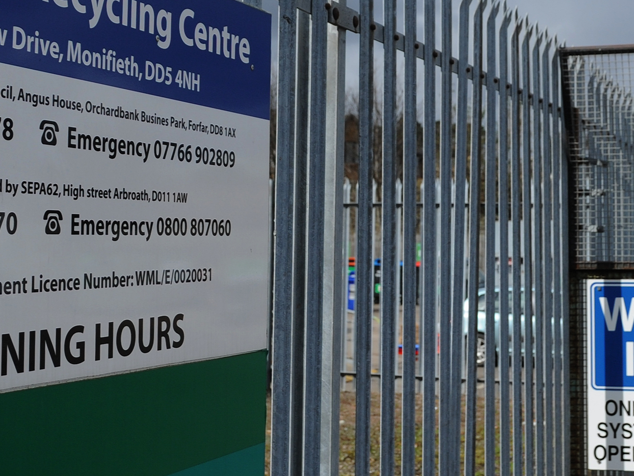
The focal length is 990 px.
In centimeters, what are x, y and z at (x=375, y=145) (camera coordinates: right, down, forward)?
(21, -32, 344)

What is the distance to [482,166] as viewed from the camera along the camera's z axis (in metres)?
3.75

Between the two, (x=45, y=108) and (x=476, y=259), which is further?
(x=476, y=259)

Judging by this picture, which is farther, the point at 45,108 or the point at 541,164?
the point at 541,164

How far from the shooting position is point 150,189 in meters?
1.97

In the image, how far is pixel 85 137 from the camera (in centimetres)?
183

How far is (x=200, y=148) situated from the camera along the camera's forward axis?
211cm

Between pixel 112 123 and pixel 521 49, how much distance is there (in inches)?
100

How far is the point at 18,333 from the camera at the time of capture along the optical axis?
1722mm

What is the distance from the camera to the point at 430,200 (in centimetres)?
315

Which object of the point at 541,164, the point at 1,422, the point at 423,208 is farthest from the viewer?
the point at 541,164

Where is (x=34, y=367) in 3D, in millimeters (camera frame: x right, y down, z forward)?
(-470, 218, 1757)

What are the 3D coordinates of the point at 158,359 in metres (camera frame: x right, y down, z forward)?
(-0.31, 0.24, 2.03)

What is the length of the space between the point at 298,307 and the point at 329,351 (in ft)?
0.54

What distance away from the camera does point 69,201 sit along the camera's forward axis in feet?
5.88

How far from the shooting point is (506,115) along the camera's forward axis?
12.7ft

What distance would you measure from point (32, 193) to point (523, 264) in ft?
9.07

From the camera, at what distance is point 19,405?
174 cm

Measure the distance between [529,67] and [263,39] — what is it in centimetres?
213

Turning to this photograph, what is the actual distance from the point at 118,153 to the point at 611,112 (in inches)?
134

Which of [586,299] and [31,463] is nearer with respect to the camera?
[31,463]

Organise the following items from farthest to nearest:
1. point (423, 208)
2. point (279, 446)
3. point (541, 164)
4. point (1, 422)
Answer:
point (541, 164) > point (423, 208) > point (279, 446) > point (1, 422)

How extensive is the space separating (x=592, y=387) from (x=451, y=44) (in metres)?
1.95
